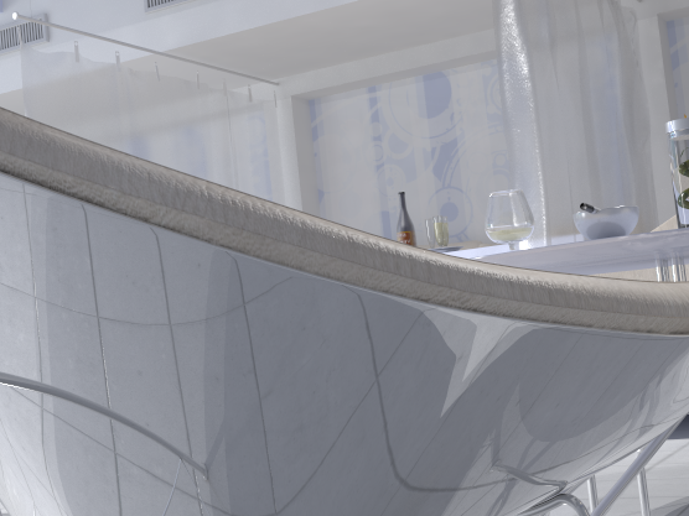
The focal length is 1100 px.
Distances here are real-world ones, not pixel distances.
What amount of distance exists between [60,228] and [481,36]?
5371 mm

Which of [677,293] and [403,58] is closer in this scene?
[677,293]

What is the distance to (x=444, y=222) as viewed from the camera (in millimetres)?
4946

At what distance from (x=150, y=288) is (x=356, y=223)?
18.9ft

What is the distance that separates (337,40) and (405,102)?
28.2 inches

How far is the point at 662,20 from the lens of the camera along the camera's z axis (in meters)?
5.53

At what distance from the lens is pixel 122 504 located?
0.91 m

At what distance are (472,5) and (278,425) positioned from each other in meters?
4.86

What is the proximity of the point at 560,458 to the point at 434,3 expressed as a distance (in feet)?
15.2

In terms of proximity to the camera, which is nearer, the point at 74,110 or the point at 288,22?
the point at 74,110

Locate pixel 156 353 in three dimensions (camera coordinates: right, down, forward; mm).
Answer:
(-135, 69, 802)

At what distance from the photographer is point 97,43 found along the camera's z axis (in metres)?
5.97

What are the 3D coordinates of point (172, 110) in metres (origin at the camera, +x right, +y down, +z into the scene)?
(-0.88, -0.76, 5.70)

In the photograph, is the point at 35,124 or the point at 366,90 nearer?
the point at 35,124

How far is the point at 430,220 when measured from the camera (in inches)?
196

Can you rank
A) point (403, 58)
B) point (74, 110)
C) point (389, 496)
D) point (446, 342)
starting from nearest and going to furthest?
point (446, 342)
point (389, 496)
point (74, 110)
point (403, 58)

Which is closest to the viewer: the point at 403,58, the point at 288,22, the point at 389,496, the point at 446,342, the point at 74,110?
the point at 446,342

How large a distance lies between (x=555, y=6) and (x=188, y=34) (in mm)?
2139

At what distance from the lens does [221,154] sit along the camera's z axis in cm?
605

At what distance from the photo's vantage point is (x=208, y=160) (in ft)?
19.4

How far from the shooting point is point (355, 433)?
2.63ft

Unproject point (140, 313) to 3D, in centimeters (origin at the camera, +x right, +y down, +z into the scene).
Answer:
(-14, 4, 79)

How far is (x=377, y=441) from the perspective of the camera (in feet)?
2.65
